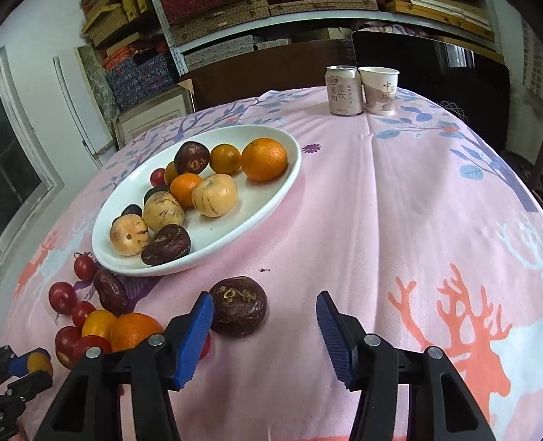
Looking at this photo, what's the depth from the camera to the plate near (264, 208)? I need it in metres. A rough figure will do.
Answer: 0.16 metres or so.
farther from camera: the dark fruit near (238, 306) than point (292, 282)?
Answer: no
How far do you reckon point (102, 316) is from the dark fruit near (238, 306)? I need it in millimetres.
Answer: About 116 millimetres, straight-line.
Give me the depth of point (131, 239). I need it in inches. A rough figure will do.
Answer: Approximately 7 inches.
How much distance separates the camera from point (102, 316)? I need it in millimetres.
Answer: Close to 130 millimetres.
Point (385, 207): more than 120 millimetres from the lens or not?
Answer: yes
